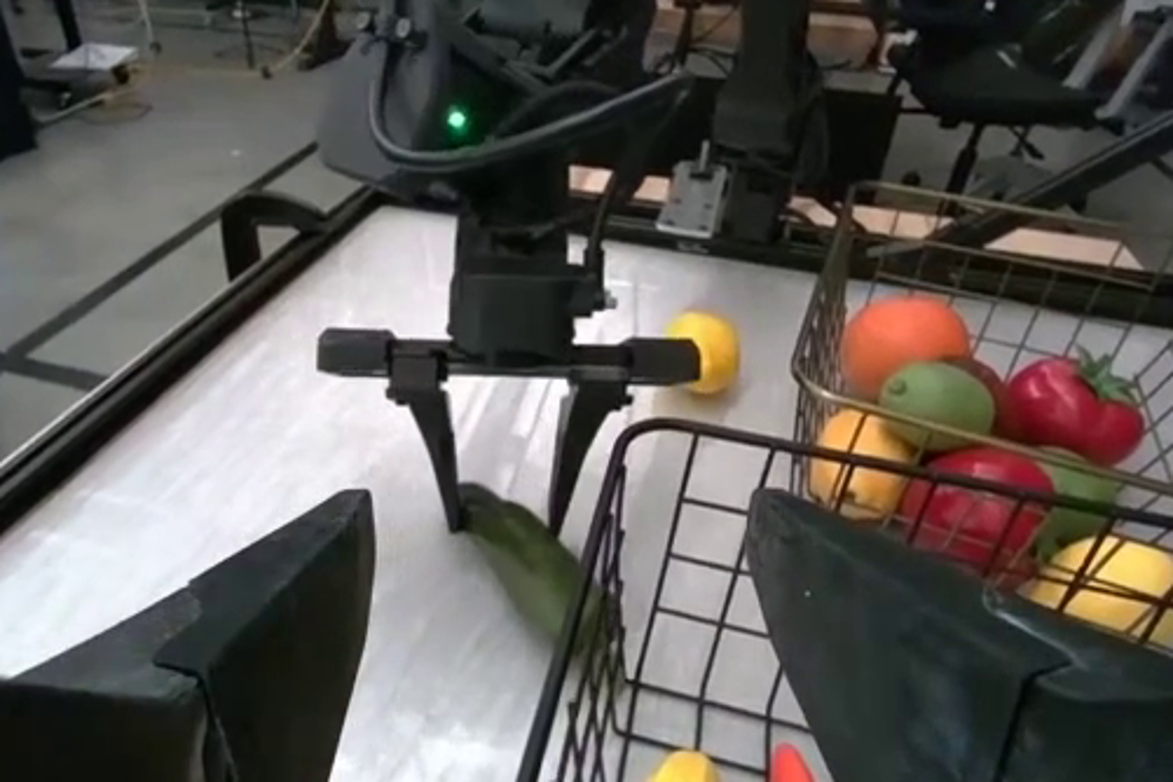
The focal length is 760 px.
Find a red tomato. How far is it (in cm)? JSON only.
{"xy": [1080, 415], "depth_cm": 41.9}
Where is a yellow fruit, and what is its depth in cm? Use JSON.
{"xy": [1132, 565], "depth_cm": 31.8}
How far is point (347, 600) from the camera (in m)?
0.090
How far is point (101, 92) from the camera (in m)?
3.541
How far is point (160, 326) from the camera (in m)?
2.066
